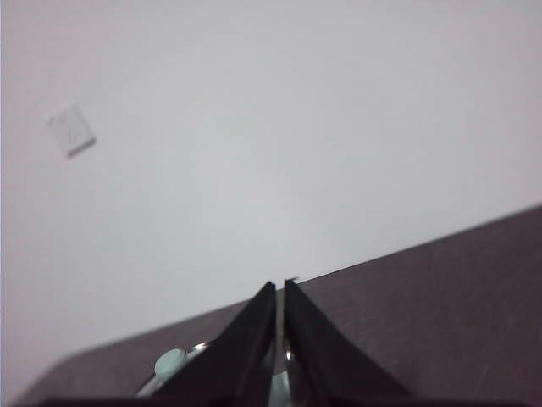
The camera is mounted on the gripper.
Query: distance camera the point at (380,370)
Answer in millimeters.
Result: About 74 mm.
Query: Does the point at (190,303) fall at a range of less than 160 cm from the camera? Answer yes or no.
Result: Yes.
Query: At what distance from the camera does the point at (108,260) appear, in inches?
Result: About 35.5 in.
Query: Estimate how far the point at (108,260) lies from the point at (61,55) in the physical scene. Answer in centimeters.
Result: My estimate is 45.6 cm.
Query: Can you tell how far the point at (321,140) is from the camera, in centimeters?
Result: Depth: 74.5 cm.
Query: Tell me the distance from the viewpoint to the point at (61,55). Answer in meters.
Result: It's 0.786 m away.
